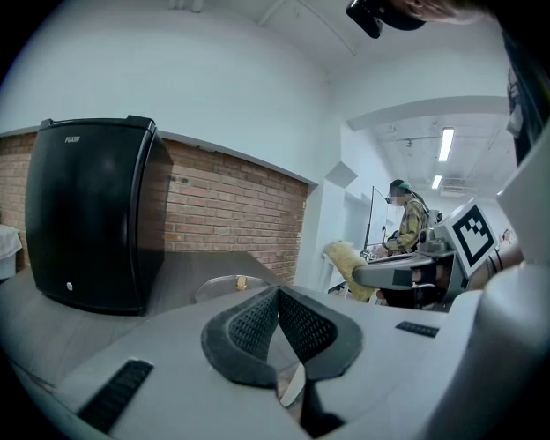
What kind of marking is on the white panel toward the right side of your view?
It has a black and white square marker pattern, like a fiducial tag.
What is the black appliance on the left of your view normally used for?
It looks like a mini fridge, which is normally used to keep food and drinks cold.
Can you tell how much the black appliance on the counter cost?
No, I can't tell its price from what I can see.
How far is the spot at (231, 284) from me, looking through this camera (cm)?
50
